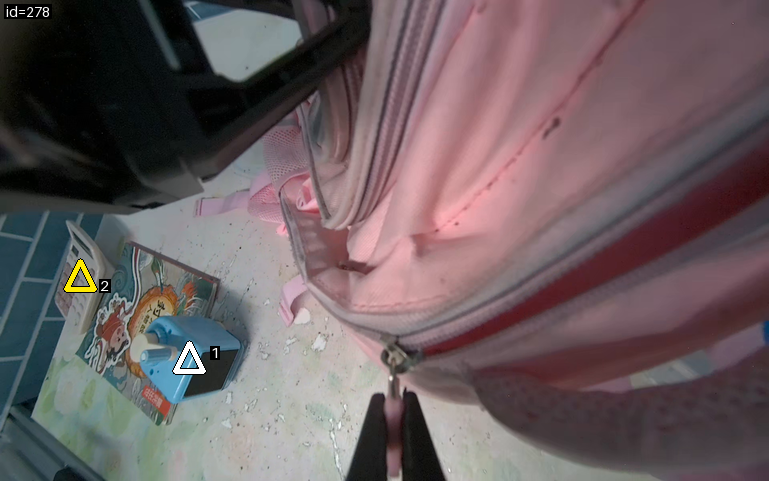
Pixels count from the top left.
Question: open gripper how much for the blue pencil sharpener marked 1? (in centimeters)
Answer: 10.0 centimeters

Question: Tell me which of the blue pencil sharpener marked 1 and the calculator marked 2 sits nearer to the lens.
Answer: the blue pencil sharpener

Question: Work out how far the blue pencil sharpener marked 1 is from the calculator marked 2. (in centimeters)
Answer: 36.3 centimeters

